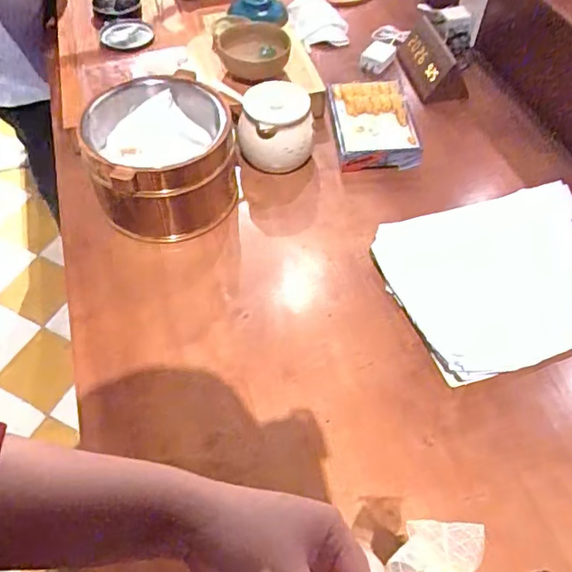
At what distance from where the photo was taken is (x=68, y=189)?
0.884 metres

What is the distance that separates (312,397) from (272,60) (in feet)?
1.771

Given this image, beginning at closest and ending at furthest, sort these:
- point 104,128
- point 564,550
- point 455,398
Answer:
point 564,550
point 455,398
point 104,128

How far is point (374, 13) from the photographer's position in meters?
1.141

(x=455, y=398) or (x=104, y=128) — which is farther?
(x=104, y=128)

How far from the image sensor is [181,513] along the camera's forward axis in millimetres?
329

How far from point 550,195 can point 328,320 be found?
0.370 m

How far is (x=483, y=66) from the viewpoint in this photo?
3.050 ft

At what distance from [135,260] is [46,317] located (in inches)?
47.36

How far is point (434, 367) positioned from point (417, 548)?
1.135 feet

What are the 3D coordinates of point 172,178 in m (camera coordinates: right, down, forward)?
(-0.136, -0.128, 0.674)

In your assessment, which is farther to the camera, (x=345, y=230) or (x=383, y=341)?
(x=345, y=230)

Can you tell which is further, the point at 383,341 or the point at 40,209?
the point at 40,209

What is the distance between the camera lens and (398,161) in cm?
83.5

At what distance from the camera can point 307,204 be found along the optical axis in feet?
2.660

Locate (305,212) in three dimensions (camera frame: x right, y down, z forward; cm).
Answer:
(2.8, -10.4, 80.2)

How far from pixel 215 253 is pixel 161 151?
7.04 inches

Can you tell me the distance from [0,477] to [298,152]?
0.607 m

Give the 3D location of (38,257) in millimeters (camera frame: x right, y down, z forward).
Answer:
(-796, -93, 1816)

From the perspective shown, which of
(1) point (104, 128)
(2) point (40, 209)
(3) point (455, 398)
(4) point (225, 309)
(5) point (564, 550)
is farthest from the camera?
(2) point (40, 209)

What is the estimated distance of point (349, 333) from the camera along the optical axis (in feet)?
2.261

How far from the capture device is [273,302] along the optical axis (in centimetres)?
71.0

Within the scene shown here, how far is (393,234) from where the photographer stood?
73.3 cm
